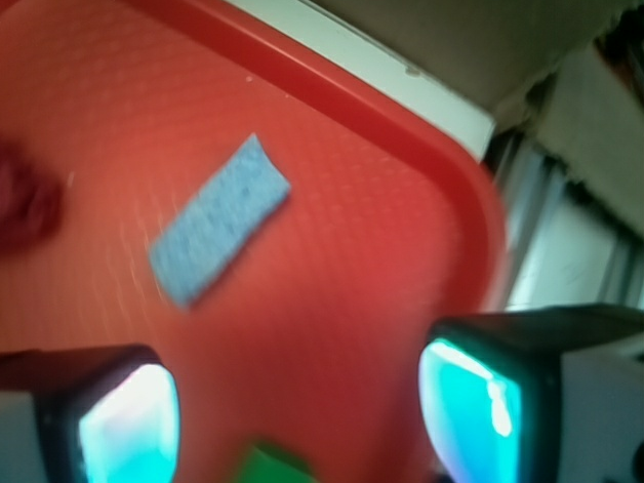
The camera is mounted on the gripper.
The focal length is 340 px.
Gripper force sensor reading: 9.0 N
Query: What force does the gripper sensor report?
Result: 9.0 N
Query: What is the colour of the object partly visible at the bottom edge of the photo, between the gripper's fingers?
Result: The object at the bottom edge is green.
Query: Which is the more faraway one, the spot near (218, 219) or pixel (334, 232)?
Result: pixel (334, 232)
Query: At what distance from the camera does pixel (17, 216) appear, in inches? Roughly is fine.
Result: 5
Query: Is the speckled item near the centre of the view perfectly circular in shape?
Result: No, the speckled item is roughly rectangular.
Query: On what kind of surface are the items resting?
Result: The items are resting on a red tray with a textured surface and a raised rim.
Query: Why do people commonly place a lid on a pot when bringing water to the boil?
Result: A lid retains heat, so the water boils sooner.
